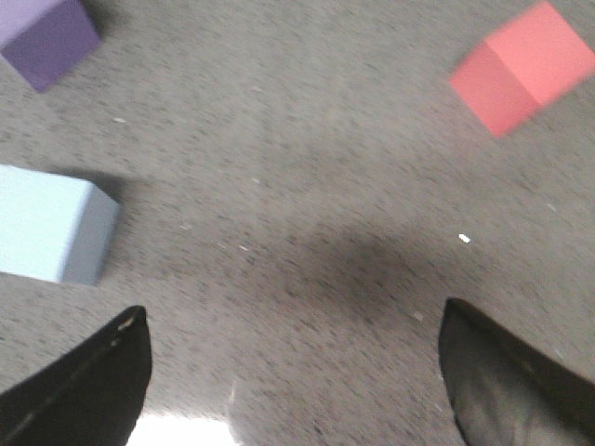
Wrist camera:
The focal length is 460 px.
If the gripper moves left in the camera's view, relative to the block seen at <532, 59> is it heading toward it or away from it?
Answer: away from it
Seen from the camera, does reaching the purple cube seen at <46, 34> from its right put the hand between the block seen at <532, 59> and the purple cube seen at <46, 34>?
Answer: yes
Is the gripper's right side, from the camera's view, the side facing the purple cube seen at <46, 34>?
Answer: no
